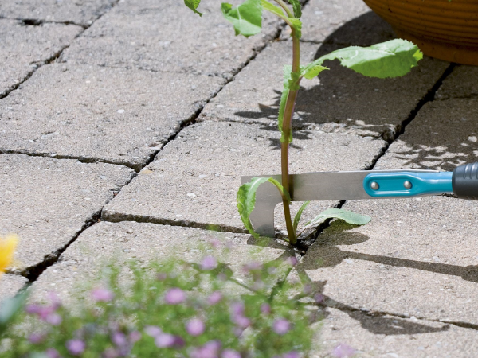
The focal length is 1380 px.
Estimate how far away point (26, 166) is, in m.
1.290
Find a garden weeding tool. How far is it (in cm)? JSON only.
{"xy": [453, 181], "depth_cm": 107.8}
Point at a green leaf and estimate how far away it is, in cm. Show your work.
Pixel: (377, 58)
Opposite edges: (308, 64), (423, 56)
Span in the image = sqrt((423 - 308)^2 + (64 - 56)^2) = 115 px
Physical span ≈ 8.9 cm
Depth = focal length * physical span / span in the image = 1380 * 8.9 / 115 = 106.8 cm
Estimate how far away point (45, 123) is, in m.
1.379
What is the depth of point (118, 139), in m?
1.351
